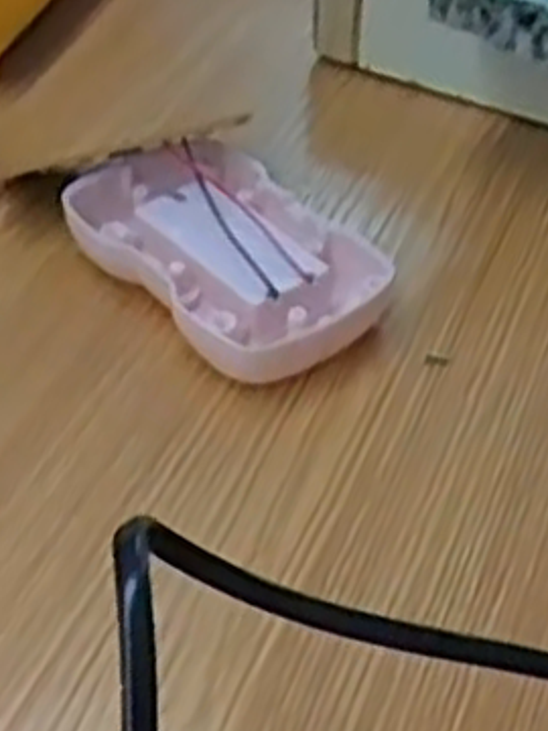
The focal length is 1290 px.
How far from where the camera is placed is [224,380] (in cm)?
32.0

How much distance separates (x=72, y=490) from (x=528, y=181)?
176 mm

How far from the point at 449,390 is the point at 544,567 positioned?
58 mm

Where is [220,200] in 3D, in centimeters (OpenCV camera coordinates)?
(-1.4, -4.4, 35.2)

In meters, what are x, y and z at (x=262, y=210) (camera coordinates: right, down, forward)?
(-0.003, -0.042, 0.351)

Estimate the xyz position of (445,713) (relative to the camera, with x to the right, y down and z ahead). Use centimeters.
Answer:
(3.4, 6.8, 24.9)

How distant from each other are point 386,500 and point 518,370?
0.187 feet

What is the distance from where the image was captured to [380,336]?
33.7cm

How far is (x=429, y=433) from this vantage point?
1.011 ft

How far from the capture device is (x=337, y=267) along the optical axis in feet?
1.123

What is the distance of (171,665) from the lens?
0.261m

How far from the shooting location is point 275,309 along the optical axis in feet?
1.059

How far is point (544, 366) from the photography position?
327 millimetres

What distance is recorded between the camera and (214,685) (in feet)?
0.839

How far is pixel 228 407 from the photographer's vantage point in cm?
31.4
